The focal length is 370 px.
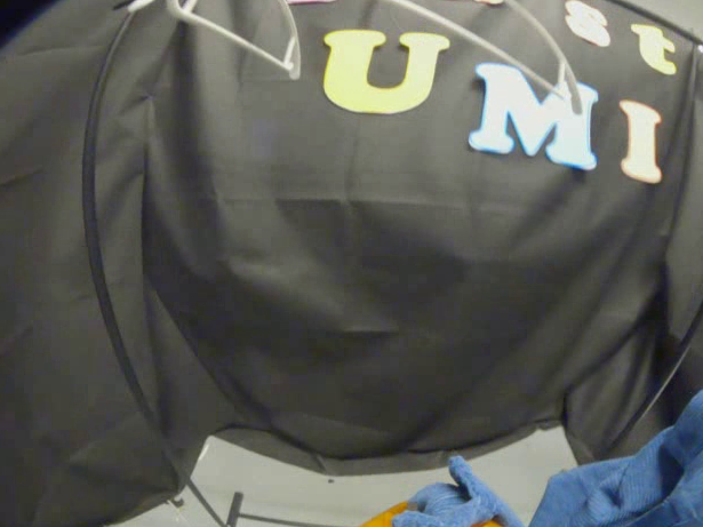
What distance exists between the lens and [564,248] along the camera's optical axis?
2.246ft

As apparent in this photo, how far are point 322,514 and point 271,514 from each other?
0.146 metres

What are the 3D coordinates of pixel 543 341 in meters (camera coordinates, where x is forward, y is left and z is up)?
(0.737, -0.440, -0.196)

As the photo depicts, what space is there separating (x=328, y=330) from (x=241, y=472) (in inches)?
22.82

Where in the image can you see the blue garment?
(657, 482)

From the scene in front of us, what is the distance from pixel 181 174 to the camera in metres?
0.782

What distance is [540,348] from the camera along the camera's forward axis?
740 millimetres

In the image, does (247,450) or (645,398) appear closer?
(645,398)

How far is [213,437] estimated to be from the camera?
3.239 feet

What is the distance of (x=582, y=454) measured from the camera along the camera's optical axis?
0.788 m

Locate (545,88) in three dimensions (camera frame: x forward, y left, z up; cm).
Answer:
(64.4, -39.8, 46.7)

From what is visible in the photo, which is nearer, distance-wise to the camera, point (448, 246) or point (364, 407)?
point (448, 246)

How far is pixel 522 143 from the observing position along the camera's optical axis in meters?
0.688

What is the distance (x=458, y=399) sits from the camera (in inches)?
32.45

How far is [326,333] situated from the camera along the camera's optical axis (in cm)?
83.6

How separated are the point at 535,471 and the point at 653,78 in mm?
1335

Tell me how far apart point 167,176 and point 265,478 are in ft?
3.140
